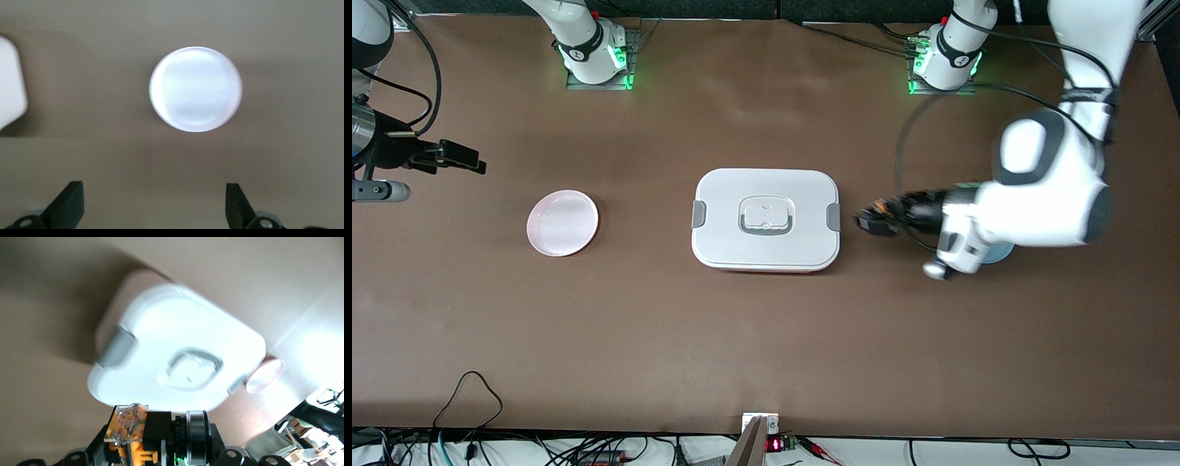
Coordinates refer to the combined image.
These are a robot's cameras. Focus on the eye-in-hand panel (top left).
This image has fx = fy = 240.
The distance between the lens and the plate near [196, 89] is 521 mm.
From the image, the width of the plate near [196, 89] is estimated at 193 mm.
